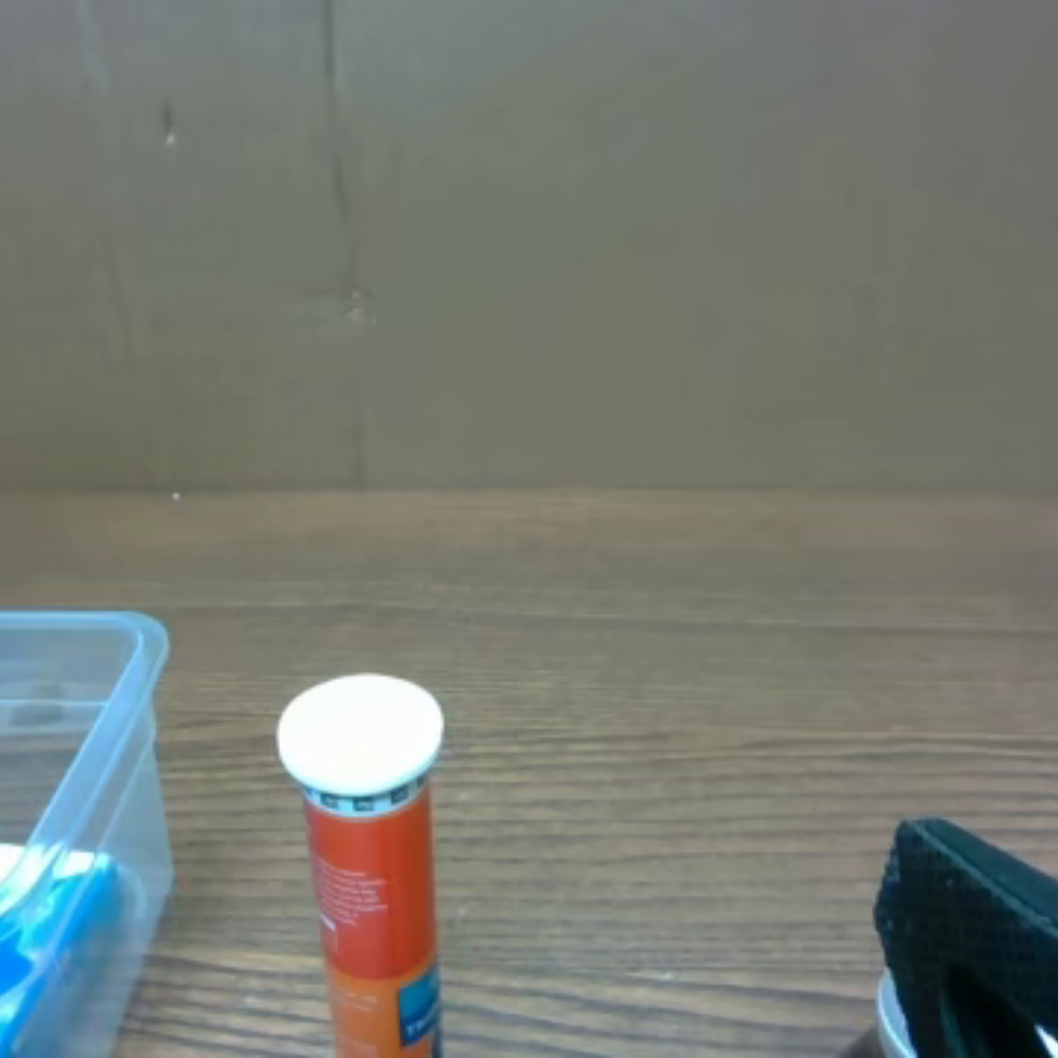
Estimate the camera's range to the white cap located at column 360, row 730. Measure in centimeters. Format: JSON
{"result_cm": 20}
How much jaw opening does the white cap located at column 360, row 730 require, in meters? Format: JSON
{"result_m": 0.03}
